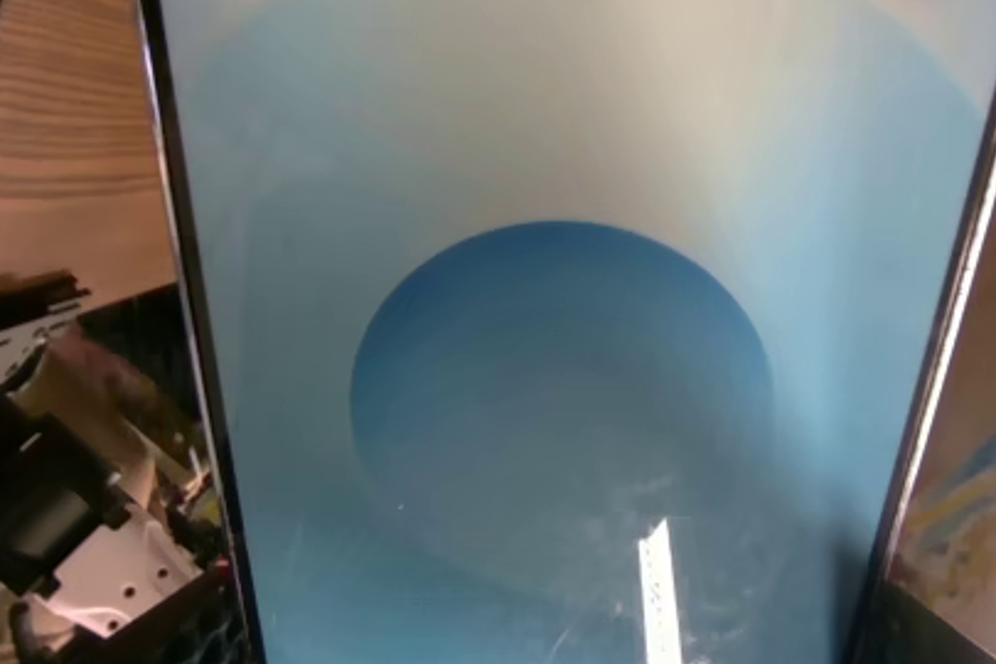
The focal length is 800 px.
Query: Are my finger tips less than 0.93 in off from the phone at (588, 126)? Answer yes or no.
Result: No.
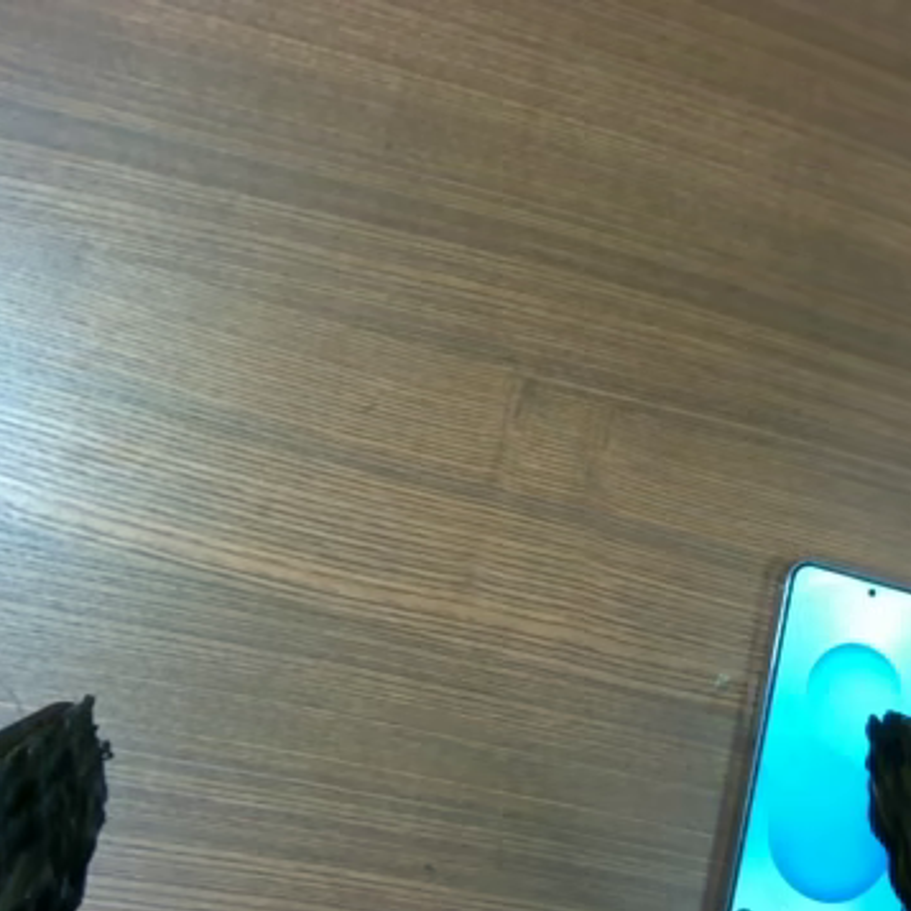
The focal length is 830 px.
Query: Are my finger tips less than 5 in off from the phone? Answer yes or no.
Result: No.
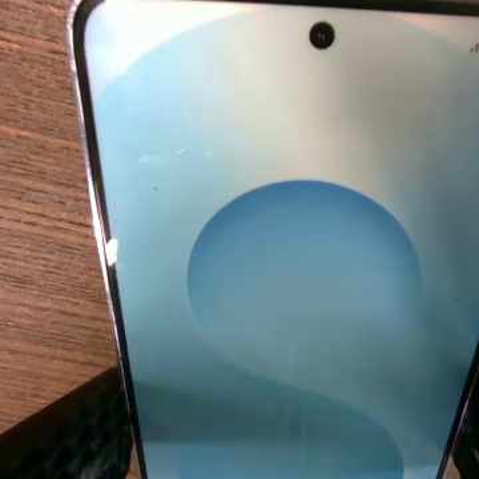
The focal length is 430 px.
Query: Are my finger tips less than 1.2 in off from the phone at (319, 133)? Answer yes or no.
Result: No.
